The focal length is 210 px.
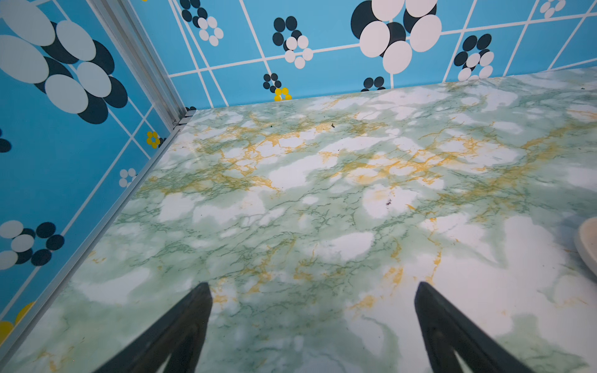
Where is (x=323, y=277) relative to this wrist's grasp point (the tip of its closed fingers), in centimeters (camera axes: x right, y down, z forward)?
(1.1, 3.3, 8.5)

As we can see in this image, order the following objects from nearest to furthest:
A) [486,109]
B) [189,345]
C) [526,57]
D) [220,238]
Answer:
[189,345]
[220,238]
[486,109]
[526,57]

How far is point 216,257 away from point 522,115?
1.423 ft

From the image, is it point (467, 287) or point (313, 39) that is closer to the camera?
point (467, 287)

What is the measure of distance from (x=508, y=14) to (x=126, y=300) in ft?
2.14

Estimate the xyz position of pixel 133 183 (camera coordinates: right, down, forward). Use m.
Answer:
(-0.276, 0.016, 0.322)

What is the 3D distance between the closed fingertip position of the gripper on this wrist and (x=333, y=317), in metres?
0.08

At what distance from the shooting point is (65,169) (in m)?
0.28

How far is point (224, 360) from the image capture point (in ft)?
0.49

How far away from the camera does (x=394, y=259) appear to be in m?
0.18

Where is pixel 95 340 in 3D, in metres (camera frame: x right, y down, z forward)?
(-0.171, 0.124, 0.166)

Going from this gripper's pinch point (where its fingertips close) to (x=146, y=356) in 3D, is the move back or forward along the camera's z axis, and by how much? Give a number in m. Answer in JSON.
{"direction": "back", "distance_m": 0.033}

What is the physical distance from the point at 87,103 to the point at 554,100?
698mm

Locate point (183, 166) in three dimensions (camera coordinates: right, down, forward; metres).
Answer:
(-0.188, -0.008, 0.306)

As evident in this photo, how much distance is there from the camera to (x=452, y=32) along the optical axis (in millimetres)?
383

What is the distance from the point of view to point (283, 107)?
1.298 ft

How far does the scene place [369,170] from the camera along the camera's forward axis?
25.9 centimetres

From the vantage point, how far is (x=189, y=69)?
418mm

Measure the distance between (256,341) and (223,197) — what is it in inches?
5.94

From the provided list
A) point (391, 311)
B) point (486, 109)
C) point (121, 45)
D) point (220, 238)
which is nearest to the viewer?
point (391, 311)

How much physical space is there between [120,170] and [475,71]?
68.3cm

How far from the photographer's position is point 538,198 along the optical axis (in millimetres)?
206

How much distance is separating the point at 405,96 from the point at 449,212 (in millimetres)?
234

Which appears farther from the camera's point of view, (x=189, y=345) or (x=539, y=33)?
(x=539, y=33)

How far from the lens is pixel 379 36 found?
38.6 cm

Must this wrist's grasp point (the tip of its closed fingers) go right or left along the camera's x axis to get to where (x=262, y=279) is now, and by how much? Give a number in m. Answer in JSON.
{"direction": "left", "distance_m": 0.042}

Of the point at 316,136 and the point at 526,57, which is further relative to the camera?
the point at 526,57
